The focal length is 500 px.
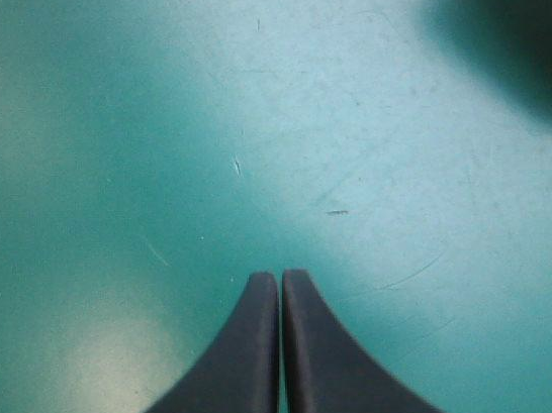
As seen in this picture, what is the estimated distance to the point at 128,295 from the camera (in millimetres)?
225

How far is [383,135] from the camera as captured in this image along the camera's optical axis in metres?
0.225

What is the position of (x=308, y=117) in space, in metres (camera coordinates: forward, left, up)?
(0.228, -0.015, 0.041)

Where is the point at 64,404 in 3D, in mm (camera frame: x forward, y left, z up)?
(222, 91, -85)

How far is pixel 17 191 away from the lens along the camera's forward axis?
9.21 inches

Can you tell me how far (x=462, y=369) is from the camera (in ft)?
0.698

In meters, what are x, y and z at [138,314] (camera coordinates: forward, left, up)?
(0.224, 0.061, -0.047)

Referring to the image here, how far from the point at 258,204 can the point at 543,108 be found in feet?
0.437

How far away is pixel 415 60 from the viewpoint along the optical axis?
0.746ft

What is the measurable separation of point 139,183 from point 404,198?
0.395 ft

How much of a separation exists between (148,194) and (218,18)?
91mm

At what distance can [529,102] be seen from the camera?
0.222 meters

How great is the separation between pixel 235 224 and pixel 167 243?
0.032 metres

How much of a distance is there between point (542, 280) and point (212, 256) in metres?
0.140

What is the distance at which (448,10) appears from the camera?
0.750 ft

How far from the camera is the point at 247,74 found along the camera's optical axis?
0.232 meters

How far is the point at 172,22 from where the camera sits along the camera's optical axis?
9.34 inches

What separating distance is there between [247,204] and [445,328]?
0.099 m
